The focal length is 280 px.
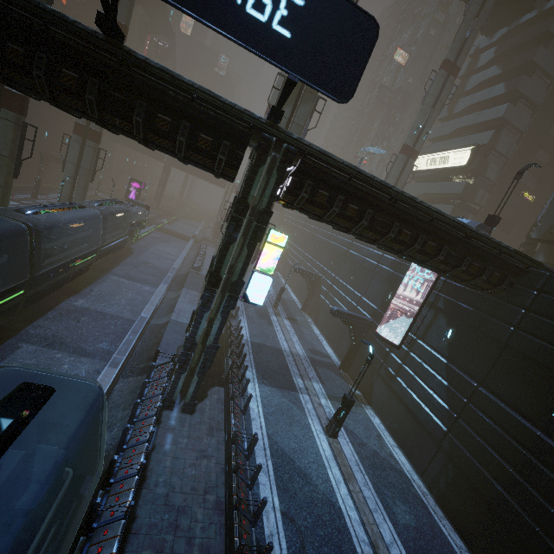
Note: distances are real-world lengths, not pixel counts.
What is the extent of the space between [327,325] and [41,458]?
2573 centimetres

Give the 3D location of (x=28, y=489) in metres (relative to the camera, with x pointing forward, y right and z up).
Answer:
(4.88, -4.39, -3.75)

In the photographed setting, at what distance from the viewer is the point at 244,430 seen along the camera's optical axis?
42.2 feet

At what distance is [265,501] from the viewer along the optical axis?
8.89m

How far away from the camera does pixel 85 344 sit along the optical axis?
51.3 feet

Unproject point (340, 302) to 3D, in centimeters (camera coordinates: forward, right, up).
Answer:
(2791, 641, -257)

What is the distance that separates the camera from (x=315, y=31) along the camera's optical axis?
22.0ft

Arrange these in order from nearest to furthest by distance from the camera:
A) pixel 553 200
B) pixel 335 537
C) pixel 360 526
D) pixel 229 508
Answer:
1. pixel 229 508
2. pixel 335 537
3. pixel 360 526
4. pixel 553 200

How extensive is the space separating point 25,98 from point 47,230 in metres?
7.51

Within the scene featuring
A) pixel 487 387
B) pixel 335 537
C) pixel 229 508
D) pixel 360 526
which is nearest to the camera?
pixel 229 508

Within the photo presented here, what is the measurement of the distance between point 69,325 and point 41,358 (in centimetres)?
332

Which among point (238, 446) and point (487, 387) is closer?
point (238, 446)

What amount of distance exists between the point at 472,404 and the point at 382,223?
10057mm

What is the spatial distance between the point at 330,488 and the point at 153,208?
61.4 meters

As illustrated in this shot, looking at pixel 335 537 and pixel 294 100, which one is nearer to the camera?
pixel 335 537

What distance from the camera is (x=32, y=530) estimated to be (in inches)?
213

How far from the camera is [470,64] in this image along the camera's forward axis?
128 feet

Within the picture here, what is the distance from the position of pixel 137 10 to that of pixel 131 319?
9451 centimetres

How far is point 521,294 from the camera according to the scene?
12.9 meters

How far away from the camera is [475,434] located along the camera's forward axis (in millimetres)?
12812

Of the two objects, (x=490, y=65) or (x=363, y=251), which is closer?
(x=363, y=251)

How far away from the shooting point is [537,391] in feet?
37.2

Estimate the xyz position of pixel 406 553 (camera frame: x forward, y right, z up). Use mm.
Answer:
(10469, 4891, -10452)
